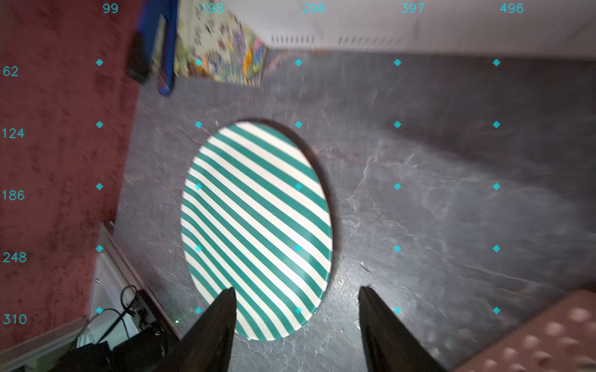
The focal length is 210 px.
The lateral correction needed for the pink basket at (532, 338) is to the right.
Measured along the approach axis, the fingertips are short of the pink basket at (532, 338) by 1.8 cm.
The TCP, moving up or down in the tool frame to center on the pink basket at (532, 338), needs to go 5.8 cm down.
